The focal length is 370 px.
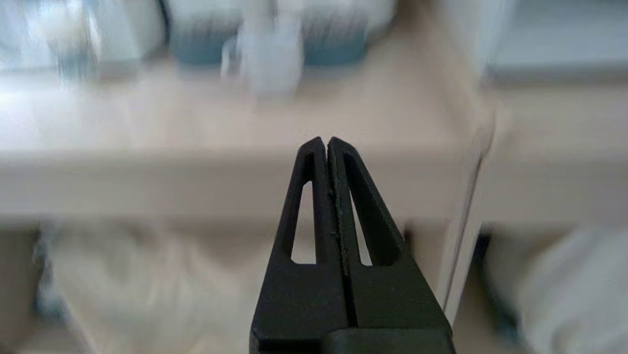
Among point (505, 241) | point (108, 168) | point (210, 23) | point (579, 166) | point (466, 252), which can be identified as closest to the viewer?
point (579, 166)

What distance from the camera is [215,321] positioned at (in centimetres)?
70.2

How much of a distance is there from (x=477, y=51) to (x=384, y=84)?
0.359ft

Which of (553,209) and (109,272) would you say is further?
(109,272)

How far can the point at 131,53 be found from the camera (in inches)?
22.82

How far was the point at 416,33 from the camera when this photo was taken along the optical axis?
58.5 cm

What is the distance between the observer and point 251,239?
656 mm

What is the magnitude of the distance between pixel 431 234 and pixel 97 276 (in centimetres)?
62.4

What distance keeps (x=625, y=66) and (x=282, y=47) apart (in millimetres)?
359

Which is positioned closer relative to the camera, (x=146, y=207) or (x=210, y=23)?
(x=146, y=207)

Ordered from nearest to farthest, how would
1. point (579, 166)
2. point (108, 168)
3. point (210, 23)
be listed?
point (579, 166) < point (108, 168) < point (210, 23)

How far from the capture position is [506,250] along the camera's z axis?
667mm

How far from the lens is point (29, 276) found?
77.5 centimetres

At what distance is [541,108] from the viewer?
1.310 ft

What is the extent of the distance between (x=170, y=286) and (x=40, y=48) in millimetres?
458

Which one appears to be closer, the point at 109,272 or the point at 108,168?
the point at 108,168

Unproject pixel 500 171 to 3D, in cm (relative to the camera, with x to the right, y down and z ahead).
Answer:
(17.8, -0.5, 36.6)

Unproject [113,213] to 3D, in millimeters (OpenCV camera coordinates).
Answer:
(-245, 44, 445)

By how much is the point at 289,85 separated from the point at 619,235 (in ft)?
1.635

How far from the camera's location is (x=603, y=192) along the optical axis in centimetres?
37.1

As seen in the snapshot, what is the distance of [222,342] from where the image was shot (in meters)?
0.700

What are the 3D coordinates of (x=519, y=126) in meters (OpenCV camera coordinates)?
(0.203, -0.051, 0.378)

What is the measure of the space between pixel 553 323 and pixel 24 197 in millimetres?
795
